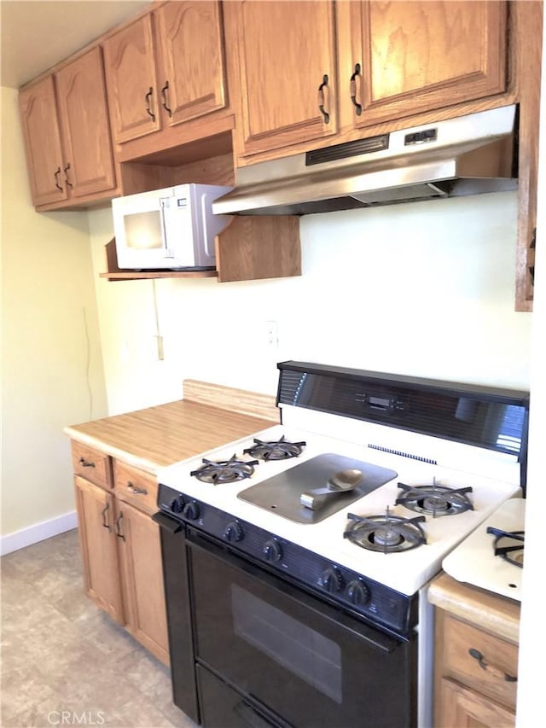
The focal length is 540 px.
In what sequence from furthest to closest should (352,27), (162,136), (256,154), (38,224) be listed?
(38,224) → (162,136) → (256,154) → (352,27)

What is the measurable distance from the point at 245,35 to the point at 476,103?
80 cm

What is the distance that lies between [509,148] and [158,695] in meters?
2.10

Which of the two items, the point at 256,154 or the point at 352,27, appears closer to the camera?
the point at 352,27

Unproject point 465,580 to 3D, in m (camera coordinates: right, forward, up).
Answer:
(0.37, 1.04, -0.42)

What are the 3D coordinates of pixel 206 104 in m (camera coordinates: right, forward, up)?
(-0.22, 1.79, 0.86)

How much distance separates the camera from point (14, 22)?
2.09 m

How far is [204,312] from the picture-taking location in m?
2.48

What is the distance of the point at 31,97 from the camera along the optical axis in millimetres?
2697

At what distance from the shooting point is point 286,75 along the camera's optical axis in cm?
154

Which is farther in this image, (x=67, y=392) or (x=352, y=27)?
(x=67, y=392)

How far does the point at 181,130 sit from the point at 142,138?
10.2 inches

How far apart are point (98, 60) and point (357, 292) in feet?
4.80

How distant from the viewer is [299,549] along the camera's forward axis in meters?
1.28

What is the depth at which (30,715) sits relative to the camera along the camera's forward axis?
1.94 metres

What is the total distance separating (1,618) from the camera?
251 cm

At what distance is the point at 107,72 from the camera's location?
2.21 m

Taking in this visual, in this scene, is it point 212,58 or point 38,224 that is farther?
point 38,224

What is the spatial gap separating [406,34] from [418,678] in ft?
4.69

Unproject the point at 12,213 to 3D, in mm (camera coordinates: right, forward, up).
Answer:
(-1399, 2906, 806)

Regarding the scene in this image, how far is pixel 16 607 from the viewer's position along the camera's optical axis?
8.45 ft

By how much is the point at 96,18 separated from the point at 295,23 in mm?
1018

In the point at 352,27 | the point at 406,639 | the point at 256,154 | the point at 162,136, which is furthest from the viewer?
the point at 162,136
